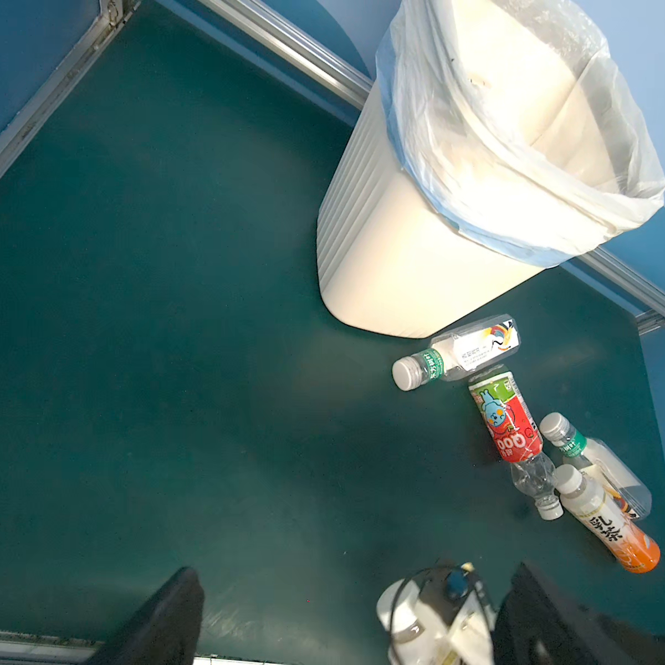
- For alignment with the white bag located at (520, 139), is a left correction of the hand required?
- no
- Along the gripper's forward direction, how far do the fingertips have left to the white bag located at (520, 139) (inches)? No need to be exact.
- 9 in
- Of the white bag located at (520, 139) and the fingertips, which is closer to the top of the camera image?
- the white bag located at (520, 139)
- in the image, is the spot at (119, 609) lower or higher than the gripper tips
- lower
